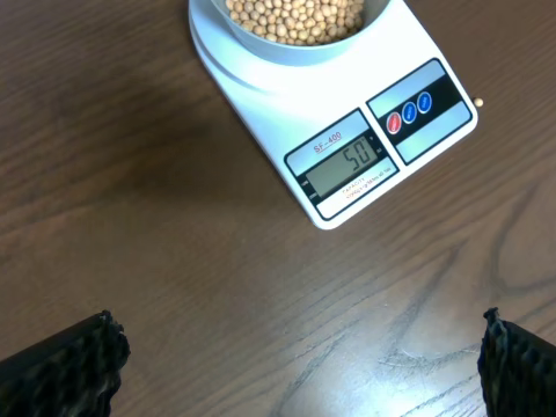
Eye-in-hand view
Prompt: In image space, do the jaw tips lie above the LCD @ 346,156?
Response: No.

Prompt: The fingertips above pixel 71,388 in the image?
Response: Yes.

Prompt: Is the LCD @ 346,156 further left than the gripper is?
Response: No

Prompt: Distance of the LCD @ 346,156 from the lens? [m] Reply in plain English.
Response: Roughly 0.269 metres.

